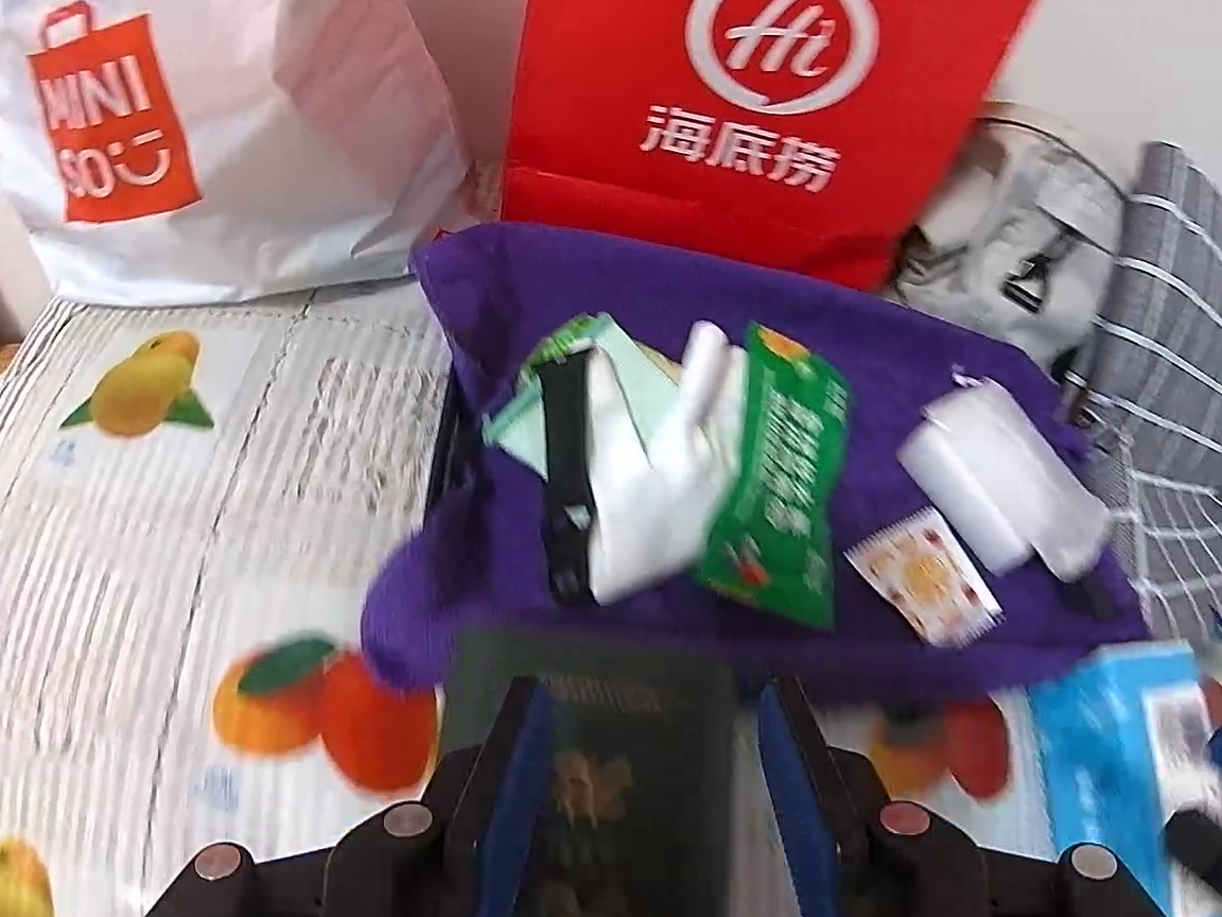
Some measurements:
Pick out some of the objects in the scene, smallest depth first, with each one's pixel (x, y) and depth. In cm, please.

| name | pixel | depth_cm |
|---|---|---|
| black strap | [570, 508] | 23.1 |
| green snack packet | [769, 548] | 24.0 |
| purple cloth | [495, 292] | 27.3 |
| white plastic roll | [1008, 481] | 28.8 |
| white backpack | [1018, 242] | 33.4 |

